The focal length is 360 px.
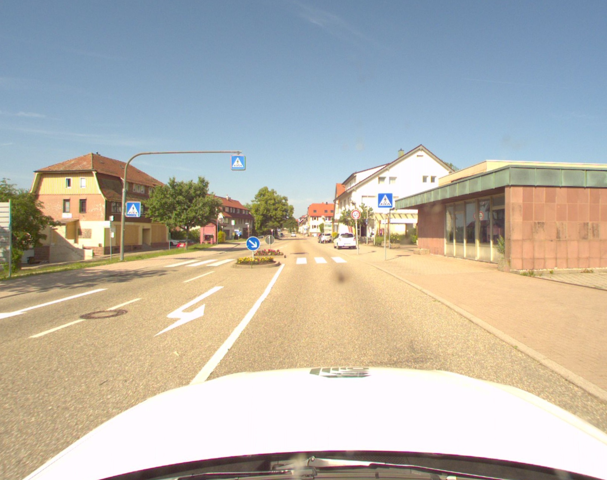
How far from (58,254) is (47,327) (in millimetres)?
50359

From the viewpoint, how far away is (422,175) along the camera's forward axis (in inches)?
1837

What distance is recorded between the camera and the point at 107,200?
49.0 m

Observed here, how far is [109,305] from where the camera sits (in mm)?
8361

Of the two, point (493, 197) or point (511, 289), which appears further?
point (493, 197)

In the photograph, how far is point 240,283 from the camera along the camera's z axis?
11.4 m

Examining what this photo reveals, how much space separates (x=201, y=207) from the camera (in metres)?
30.3

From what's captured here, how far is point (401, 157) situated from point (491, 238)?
33598mm

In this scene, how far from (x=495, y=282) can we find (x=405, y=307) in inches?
166

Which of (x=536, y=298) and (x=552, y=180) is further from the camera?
(x=552, y=180)

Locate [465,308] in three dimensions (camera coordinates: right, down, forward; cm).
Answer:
(305, 126, 659)

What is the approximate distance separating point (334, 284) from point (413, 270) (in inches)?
167

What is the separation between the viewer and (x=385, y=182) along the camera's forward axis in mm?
46810

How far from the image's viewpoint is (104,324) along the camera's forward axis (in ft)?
21.4

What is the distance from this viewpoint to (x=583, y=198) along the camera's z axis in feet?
37.6

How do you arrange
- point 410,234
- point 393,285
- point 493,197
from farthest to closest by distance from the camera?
1. point 410,234
2. point 493,197
3. point 393,285

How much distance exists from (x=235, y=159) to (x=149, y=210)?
1231 centimetres

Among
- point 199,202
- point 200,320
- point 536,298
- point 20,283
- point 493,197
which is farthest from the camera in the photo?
point 199,202

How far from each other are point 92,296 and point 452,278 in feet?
31.9

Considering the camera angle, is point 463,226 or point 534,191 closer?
point 534,191

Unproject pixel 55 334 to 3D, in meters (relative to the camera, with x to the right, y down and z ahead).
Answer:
(-3.79, 1.43, 6.02)

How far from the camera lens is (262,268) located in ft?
51.9

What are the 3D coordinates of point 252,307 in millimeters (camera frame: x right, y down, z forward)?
(-1004, 1346, 7556)
